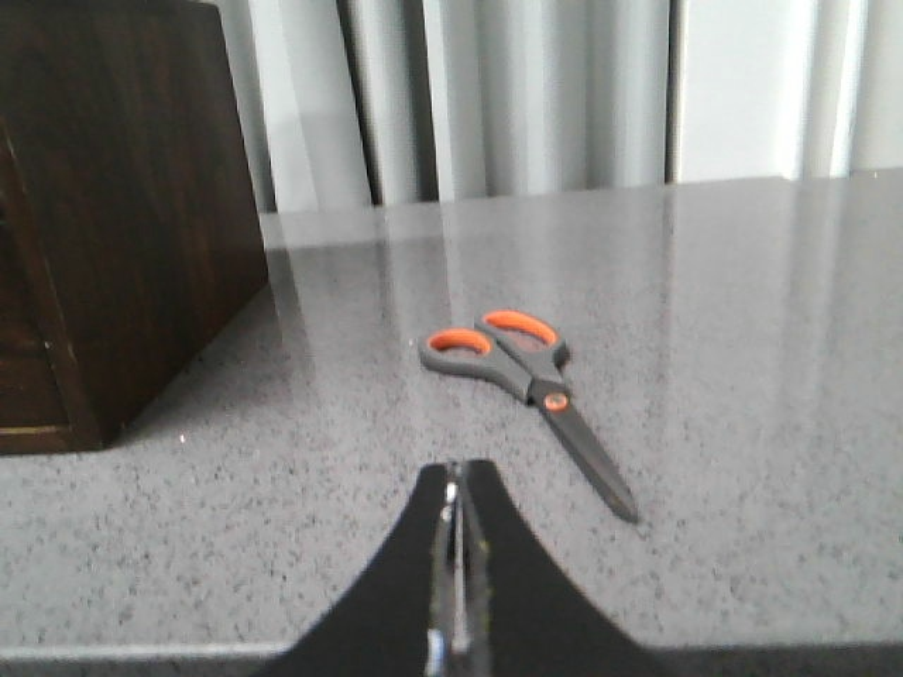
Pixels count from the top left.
the scissors at (512,351) offset from fingertips along pointing direction (centimetres)	25
the scissors at (512,351) side relative to gripper (left/right)	right
